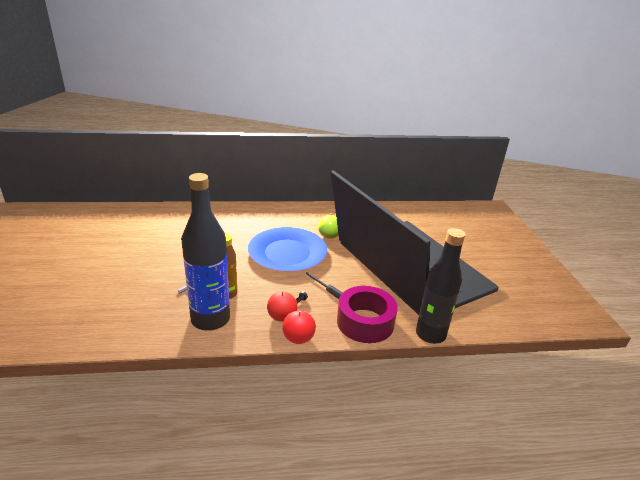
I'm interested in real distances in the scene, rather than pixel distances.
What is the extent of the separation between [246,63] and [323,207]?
2835 millimetres

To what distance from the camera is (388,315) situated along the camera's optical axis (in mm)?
894

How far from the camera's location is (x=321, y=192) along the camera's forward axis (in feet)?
4.73

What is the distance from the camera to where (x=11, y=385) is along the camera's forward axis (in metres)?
1.61

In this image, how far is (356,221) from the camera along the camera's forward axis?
104.7 centimetres

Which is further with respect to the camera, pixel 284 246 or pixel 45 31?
pixel 45 31

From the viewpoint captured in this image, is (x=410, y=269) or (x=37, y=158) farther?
(x=37, y=158)

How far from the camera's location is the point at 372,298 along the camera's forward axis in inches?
37.69

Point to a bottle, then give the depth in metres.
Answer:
[205,261], 0.815 metres

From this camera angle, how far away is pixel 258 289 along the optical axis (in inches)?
39.85

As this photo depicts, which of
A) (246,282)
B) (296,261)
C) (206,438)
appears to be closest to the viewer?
(246,282)

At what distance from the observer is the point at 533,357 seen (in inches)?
73.38

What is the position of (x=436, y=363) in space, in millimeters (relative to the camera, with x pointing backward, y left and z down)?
(-1807, -443, 470)

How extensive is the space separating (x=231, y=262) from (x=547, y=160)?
3274mm

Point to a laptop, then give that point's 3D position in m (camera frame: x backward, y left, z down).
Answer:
[395,247], at (-0.938, -0.149, 0.015)

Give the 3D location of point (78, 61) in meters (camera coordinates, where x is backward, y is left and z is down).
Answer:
(-4.168, 2.118, -1.565)

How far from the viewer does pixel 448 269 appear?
2.709ft

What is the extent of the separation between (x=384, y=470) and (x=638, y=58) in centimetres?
310.8

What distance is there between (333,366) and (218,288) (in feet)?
3.31
